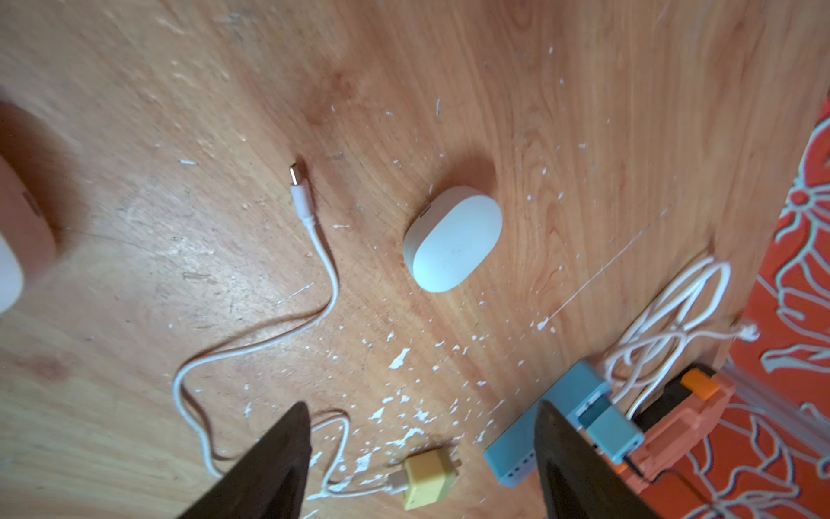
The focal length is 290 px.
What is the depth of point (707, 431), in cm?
56.3
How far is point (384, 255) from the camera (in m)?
0.171
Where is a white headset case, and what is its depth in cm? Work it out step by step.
Pixel: (451, 241)
Edge pixels: (413, 277), (490, 197)
Apparent size = √((490 − 413)² + (277 − 197)²) = 111 px
True size ≈ 5.7 cm
Distance = focal length × true size / apparent size = 290 × 5.7 / 111 = 14.9 cm
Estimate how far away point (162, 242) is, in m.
0.125
